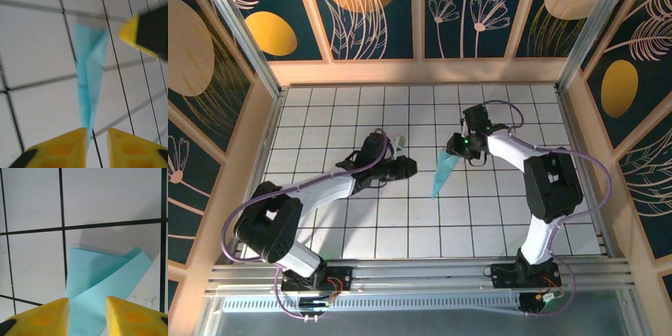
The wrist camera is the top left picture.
Is the paper plane located at (90, 68) within a radius of 80 mm around the gripper fingertips?
nope
